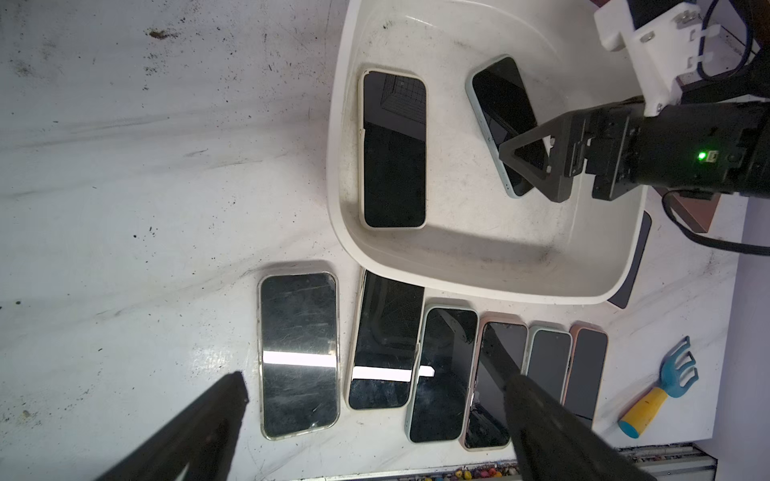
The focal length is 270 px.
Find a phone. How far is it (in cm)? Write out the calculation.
Pixel: (391, 92)
Edges: (359, 149), (426, 149)
Apparent size = 426 - 359 = 67 px
Physical size ≈ 7.4 cm
Distance from the camera = focal length * physical size / apparent size = 270 * 7.4 / 67 = 29.8 cm
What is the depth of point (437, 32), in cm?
29.7
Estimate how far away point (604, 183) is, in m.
0.217
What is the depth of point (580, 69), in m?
0.327
